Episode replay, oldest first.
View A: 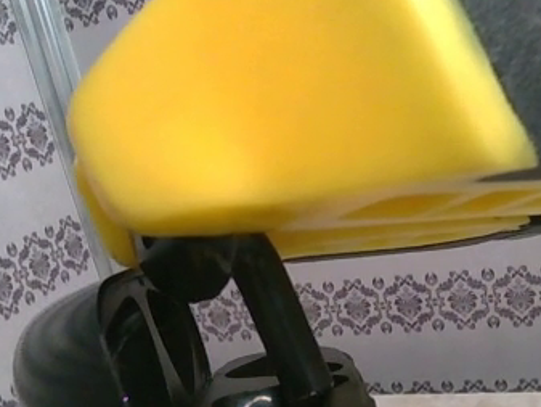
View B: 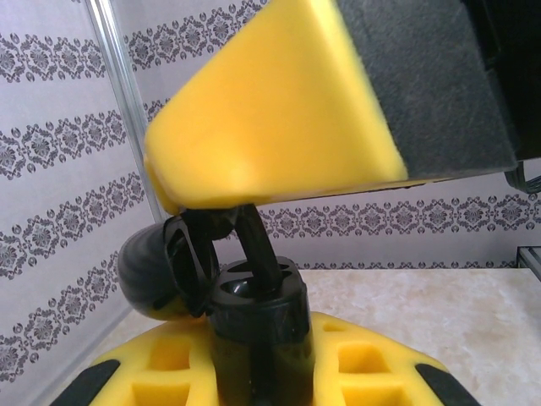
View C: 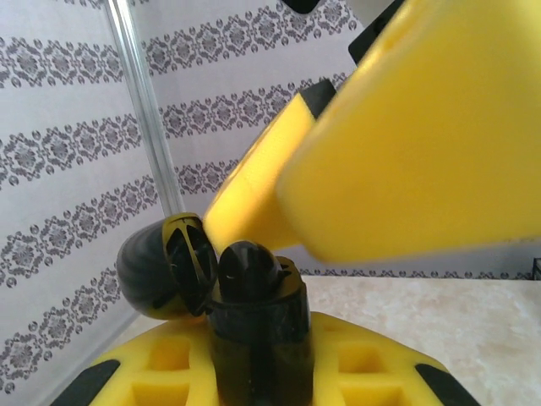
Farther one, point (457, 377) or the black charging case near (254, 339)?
Of point (457, 377) and the black charging case near (254, 339), the more remote from the camera is point (457, 377).
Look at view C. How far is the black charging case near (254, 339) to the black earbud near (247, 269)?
The Euclidean distance from the black charging case near (254, 339) to the black earbud near (247, 269) measures 1.2cm.
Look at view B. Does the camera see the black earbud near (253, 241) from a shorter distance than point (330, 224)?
Yes.
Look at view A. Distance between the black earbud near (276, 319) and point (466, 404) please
From the black earbud near (276, 319) to point (466, 404) it is 60.7cm.
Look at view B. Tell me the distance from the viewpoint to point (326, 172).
Seen from the camera, point (326, 172) lies at a depth of 5.0cm.
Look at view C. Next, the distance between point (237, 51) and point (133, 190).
distance from point (237, 51) to point (133, 190) is roughly 35.3cm
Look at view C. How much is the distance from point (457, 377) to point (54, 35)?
A straight line from point (457, 377) to point (54, 35) would be 78.2cm long.
